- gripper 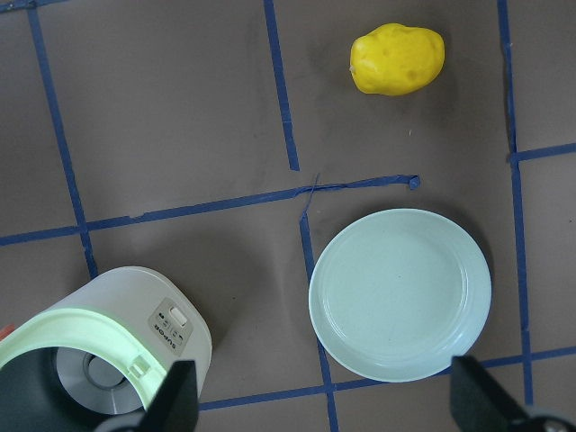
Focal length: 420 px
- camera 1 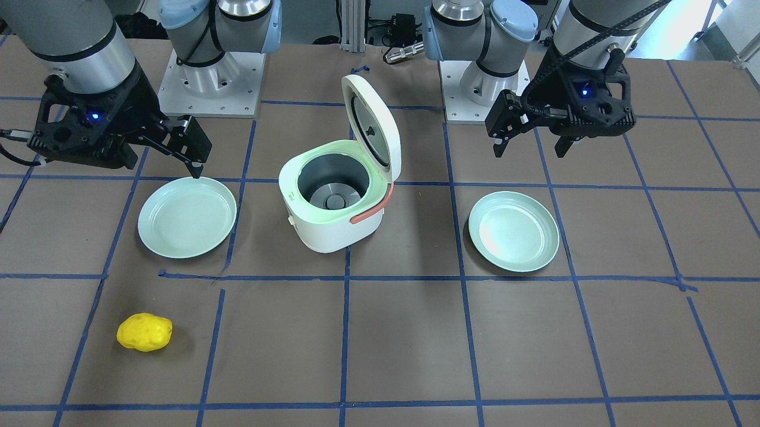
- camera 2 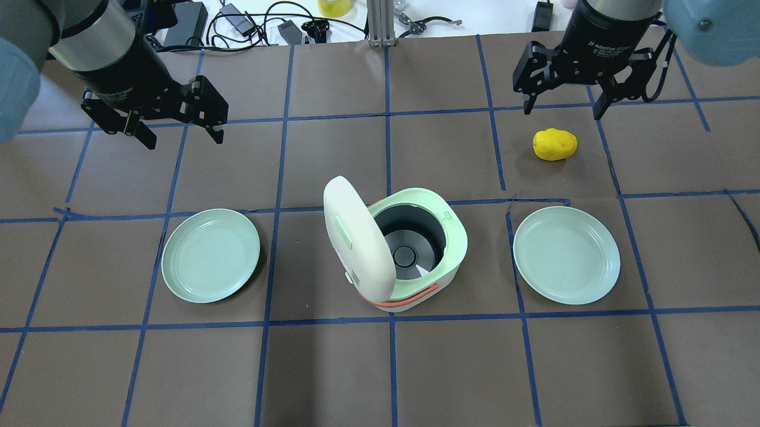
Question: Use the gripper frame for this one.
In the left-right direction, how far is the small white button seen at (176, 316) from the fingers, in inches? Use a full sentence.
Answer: The left/right displacement of the small white button seen at (176, 316) relative to the tool tip is 4.8 in to the left.

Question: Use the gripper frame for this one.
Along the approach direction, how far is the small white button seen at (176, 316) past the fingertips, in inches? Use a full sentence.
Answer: Only counting the approach direction, the small white button seen at (176, 316) is forward of the fingertip plane by 9.3 in.

